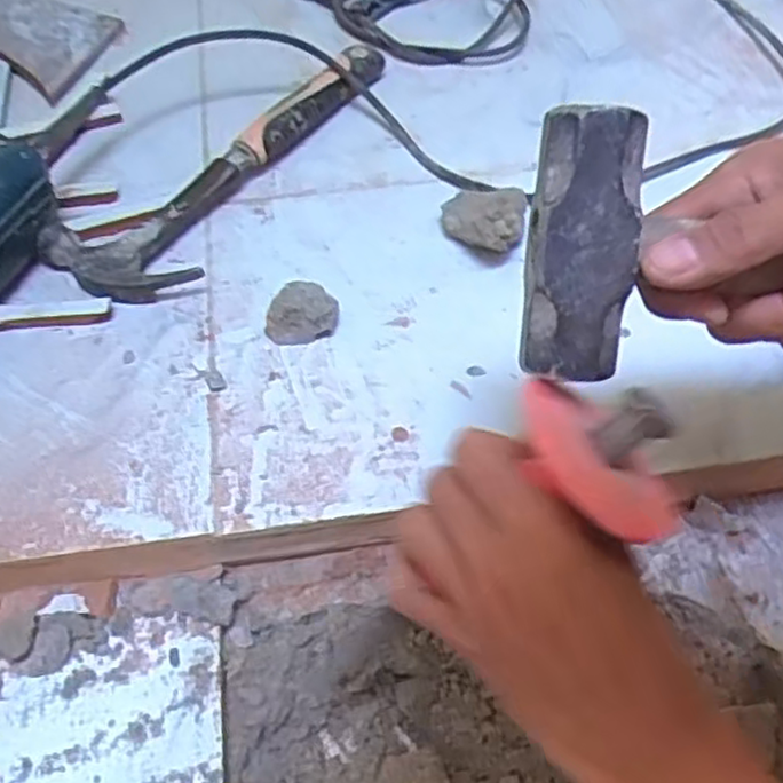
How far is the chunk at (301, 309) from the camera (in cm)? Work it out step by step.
Edges: (266, 313), (339, 312)
Real span across the view ≈ 4.5 cm
Span in pixels = √((339 - 266)² + (313 - 312)²) = 73 px
Focal length ≈ 820 px
Distance from the camera = focal length × real span / span in pixels = 820 × 4.5 / 73 = 50.5 cm
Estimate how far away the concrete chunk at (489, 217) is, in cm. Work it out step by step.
Edges: (440, 221), (525, 221)
Real span across the view ≈ 5.5 cm
Span in pixels = 525 - 440 = 85 px
Distance from the camera = focal length × real span / span in pixels = 820 × 5.5 / 85 = 53.1 cm
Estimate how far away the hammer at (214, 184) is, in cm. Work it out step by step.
Edges: (41, 258), (384, 58)
Real span across the view ≈ 27.2 cm
Span in pixels = √((384 - 41)² + (258 - 58)²) = 397 px
Distance from the camera = focal length × real span / span in pixels = 820 × 27.2 / 397 = 56.2 cm
